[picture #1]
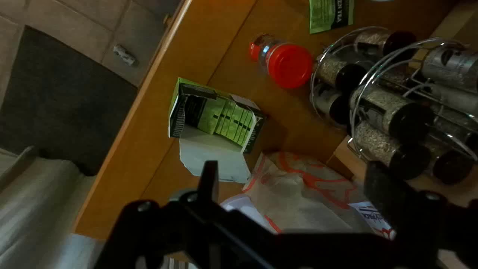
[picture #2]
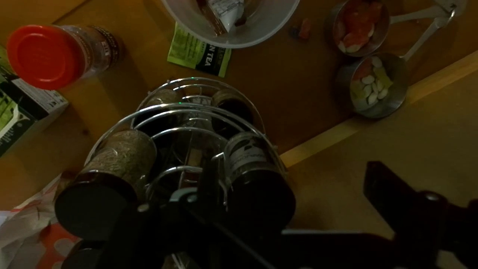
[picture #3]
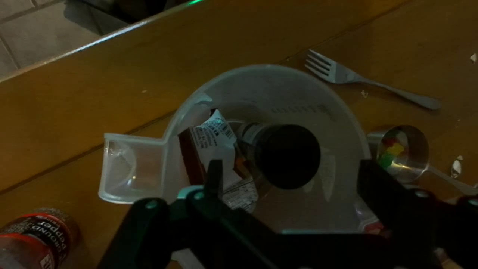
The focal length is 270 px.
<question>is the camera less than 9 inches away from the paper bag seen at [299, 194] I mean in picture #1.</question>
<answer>No.</answer>
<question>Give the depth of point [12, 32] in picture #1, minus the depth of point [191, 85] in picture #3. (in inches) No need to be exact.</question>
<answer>34 inches.</answer>
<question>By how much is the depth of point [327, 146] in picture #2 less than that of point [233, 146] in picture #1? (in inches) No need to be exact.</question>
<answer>2 inches.</answer>
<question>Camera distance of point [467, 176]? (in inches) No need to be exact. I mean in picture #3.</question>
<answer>13 inches.</answer>
